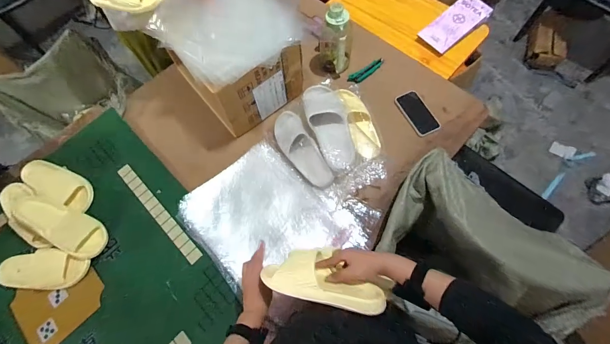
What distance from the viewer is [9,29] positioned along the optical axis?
1.728 meters

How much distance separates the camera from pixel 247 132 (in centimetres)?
90.7

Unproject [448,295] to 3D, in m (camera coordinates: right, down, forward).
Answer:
(0.375, 0.323, 0.737)

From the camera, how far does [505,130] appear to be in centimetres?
153.9

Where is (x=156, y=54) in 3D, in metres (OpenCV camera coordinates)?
(-0.568, -0.447, 1.080)

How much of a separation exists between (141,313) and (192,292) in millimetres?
133

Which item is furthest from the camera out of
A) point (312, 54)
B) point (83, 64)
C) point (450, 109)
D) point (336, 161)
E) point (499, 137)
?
point (499, 137)

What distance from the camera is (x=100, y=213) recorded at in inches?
31.47

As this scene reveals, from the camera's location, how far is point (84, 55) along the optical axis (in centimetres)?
112.1

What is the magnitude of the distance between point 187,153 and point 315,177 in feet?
1.350

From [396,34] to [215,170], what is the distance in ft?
2.695

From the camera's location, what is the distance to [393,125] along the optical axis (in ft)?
3.355

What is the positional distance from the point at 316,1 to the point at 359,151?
23.67 inches

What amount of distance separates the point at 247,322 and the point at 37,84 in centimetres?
124.5

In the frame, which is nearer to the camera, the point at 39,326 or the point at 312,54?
the point at 39,326

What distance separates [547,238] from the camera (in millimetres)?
676

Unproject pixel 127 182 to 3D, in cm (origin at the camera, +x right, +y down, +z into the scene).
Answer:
(-52.2, 3.0, 83.3)

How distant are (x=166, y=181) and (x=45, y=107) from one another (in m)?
0.775

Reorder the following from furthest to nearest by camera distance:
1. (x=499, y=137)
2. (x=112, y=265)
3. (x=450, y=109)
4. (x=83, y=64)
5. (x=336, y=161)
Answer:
(x=499, y=137) → (x=83, y=64) → (x=450, y=109) → (x=112, y=265) → (x=336, y=161)

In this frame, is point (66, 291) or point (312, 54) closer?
point (66, 291)

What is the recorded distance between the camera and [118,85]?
1.132 m

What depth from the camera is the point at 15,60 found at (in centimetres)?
180.5

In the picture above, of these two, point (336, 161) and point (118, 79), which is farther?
point (118, 79)
